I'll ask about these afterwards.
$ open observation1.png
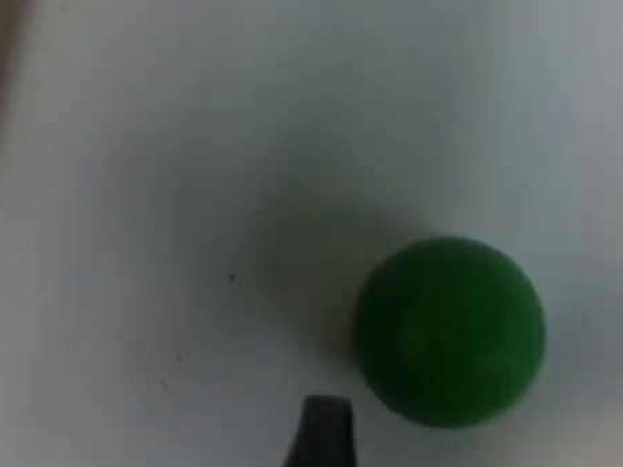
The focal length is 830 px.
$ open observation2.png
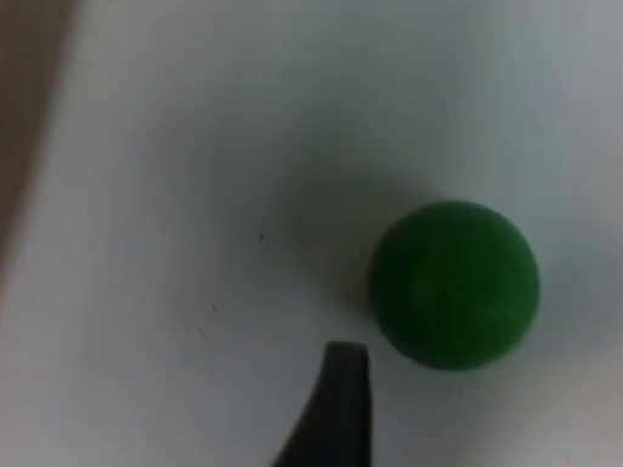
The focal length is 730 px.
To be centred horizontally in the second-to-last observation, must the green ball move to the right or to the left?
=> left
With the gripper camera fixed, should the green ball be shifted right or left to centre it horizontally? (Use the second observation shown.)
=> left
